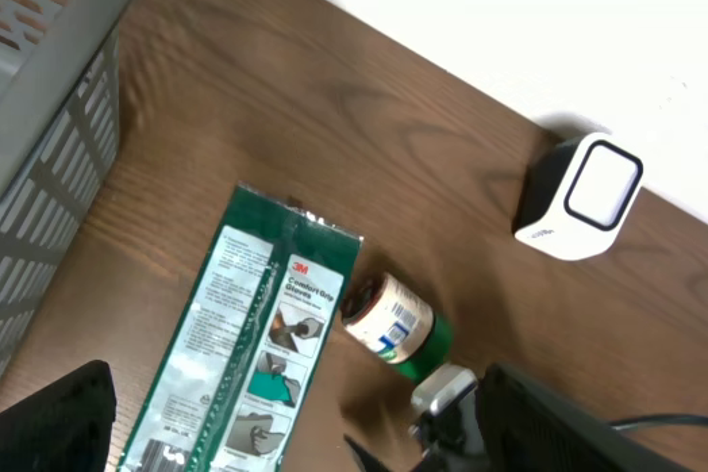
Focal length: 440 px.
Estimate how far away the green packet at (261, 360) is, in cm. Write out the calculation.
True size ≈ 13.6 cm
Edge pixels: (178, 326), (311, 381)
Size in pixels = √((311 - 178)² + (381 - 326)²) = 144 px
Depth = focal length × true size / size in pixels = 440 × 13.6 / 144 = 41.6 cm
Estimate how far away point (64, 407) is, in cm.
7.6
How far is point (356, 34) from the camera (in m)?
0.502
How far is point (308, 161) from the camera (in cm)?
46.2
